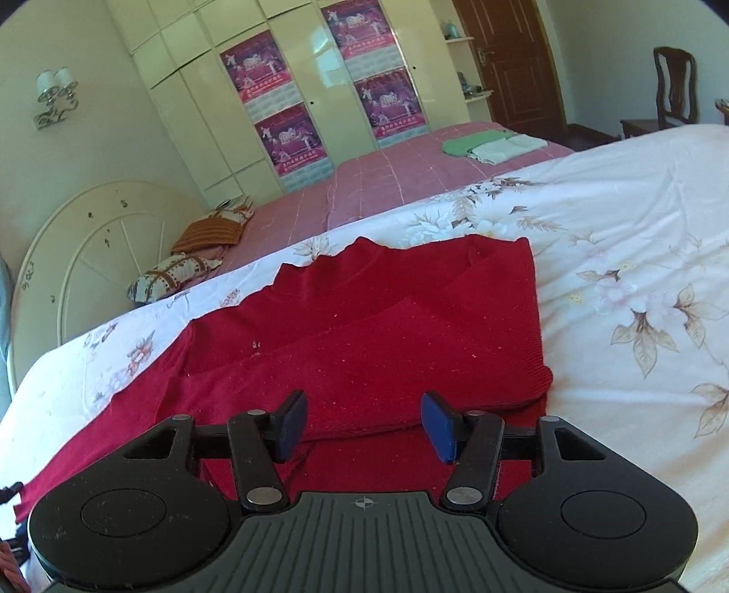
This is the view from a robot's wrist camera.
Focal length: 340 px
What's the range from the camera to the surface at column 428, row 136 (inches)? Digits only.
65.0
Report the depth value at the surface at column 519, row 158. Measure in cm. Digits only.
105.7
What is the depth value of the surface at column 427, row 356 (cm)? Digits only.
23.0
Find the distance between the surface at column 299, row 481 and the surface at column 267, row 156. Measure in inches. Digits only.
91.1
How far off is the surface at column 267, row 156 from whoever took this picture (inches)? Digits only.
81.7
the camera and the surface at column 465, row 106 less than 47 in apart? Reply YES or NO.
NO
